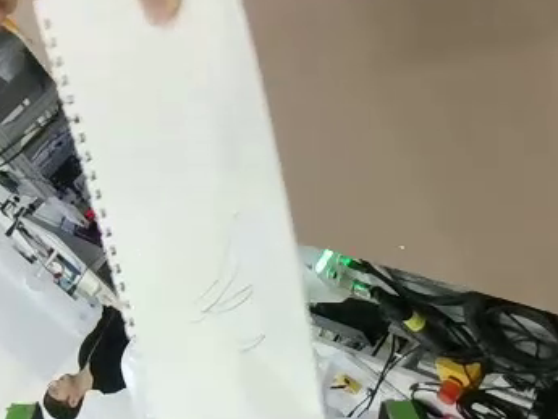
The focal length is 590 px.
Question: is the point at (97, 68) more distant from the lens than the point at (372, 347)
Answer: Nope.

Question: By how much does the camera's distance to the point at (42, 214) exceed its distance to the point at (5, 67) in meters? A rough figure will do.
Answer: 0.45

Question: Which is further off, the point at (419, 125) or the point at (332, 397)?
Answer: point at (332, 397)

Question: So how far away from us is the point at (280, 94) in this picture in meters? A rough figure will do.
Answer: 0.50

